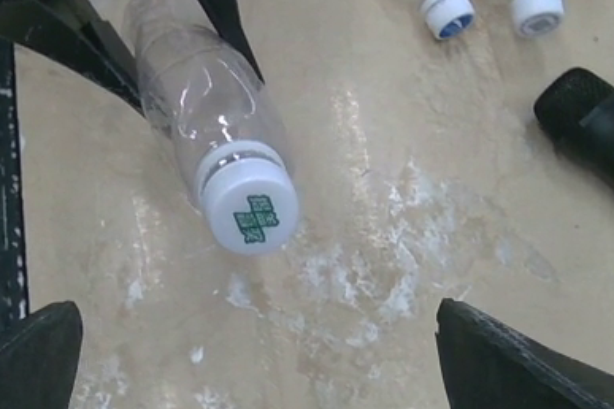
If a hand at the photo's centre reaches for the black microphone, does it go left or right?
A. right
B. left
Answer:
A.
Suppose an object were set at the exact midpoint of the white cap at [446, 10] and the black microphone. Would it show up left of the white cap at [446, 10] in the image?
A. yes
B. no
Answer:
B.
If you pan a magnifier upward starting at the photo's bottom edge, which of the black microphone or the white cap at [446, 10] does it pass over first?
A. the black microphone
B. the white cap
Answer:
A.
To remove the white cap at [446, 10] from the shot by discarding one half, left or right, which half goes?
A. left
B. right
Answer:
B.
